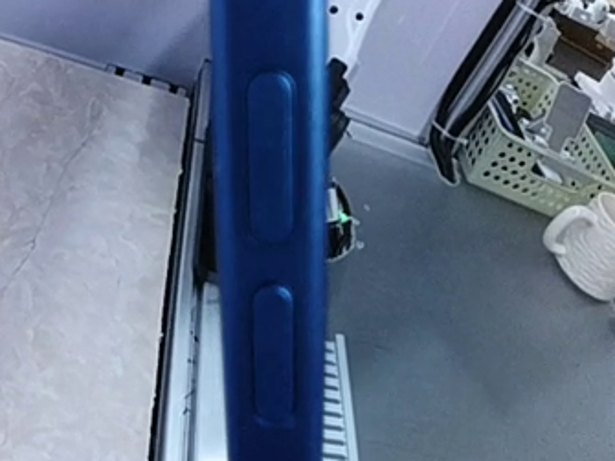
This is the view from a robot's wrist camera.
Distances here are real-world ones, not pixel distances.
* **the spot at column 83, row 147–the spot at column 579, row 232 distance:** 517 mm.
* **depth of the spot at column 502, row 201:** 759 mm.
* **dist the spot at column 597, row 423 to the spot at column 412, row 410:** 215 mm.
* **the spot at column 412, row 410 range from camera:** 460 mm.
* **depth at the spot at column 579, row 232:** 676 mm.
